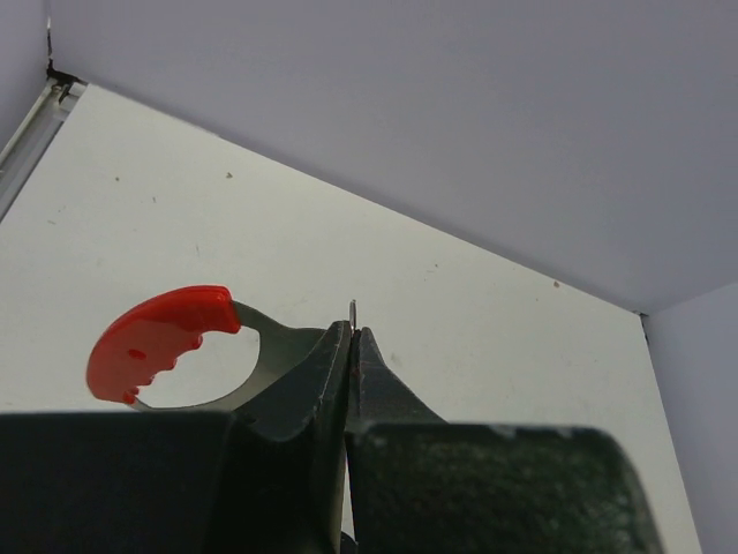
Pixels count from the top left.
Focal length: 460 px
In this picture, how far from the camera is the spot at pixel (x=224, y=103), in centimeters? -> around 61 centimeters
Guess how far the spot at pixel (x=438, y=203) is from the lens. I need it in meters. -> around 0.75 meters
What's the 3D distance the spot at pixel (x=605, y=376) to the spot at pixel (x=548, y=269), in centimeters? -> around 23 centimeters
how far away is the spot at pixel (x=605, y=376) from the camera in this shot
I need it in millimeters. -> around 839 millimeters
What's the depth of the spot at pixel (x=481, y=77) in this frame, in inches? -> around 21 inches
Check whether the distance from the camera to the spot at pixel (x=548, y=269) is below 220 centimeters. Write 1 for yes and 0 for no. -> 1
